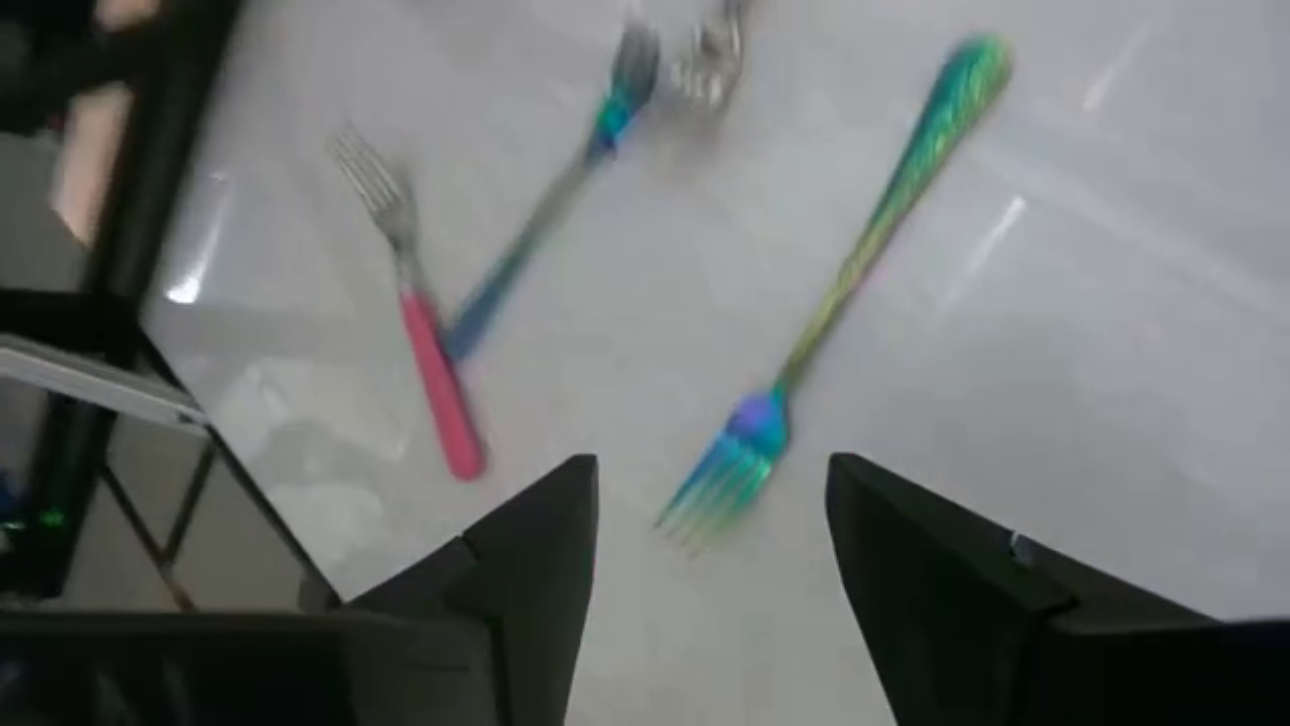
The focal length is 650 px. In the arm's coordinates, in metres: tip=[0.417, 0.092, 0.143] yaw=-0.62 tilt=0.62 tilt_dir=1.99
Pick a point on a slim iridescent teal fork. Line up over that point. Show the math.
Slim iridescent teal fork: at (835, 301)
Going straight down, the gripper lands at: (888, 398)
Gap right in the picture ≈ -0.019 m
Gap up in the picture ≈ 0.034 m
Picture right, in the arm's axes = (cos(yaw), sin(yaw)) = (cos(-0.62), sin(-0.62)) = (0.814, -0.581)
Picture up, in the arm's axes = (-sin(yaw), cos(yaw)) = (0.581, 0.814)
Move = gap right · picture right + gap up · picture up = -0.019 · (0.814, -0.581) + 0.034 · (0.581, 0.814) = (0.004, 0.039) m
Target = tip + move = (0.417, 0.092) + (0.004, 0.039) = (0.421, 0.131) m
Length of the move = √(0.004² + 0.039²) = 0.039 m
Lined up already (within 0.02 m)? 0.039 ≥ 0.02, so no
